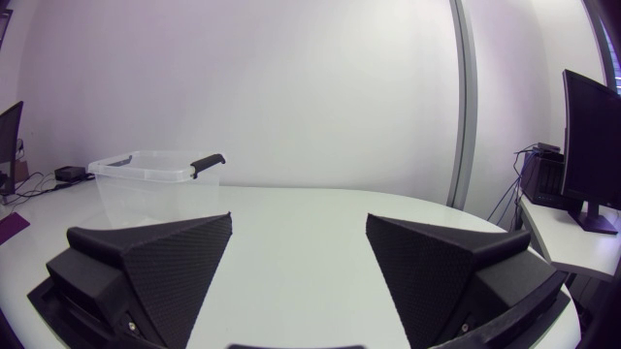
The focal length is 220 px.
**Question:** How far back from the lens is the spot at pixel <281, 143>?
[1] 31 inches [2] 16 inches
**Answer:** [1]

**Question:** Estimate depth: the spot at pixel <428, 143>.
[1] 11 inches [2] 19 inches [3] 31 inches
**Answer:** [3]

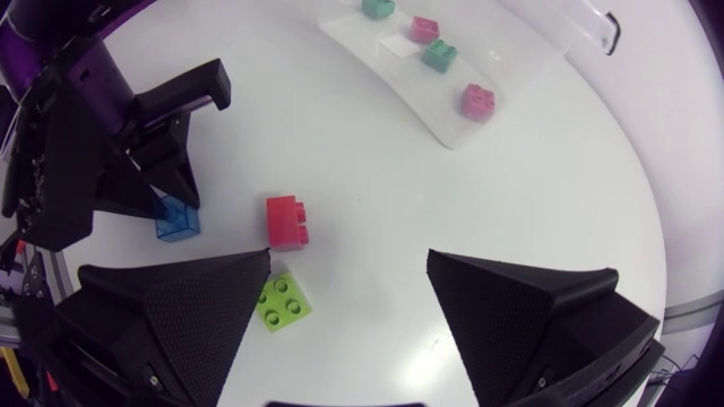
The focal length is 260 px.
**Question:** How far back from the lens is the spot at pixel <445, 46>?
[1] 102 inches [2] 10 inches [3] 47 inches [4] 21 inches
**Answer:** [2]

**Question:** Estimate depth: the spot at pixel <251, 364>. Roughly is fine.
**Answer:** 6 inches.

